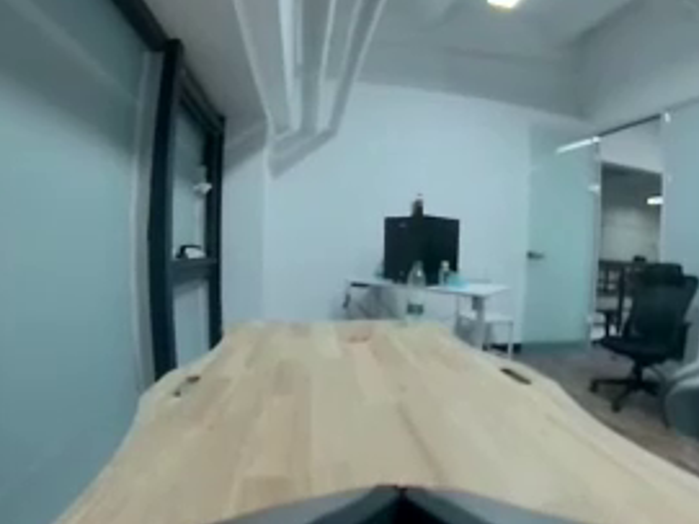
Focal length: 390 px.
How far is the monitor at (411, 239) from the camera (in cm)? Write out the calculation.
True size ~ 53.4 cm
Edge pixels: (384, 238), (459, 243)
Size in pixels = sqrt((459 - 384)**2 + (243 - 238)**2) = 75 px
Distance from the camera = focal length * true size / size in pixels = 390 * 53.4 / 75 = 277.7 cm
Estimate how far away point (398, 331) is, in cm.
126.1
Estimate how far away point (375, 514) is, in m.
0.095
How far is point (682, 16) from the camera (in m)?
2.381
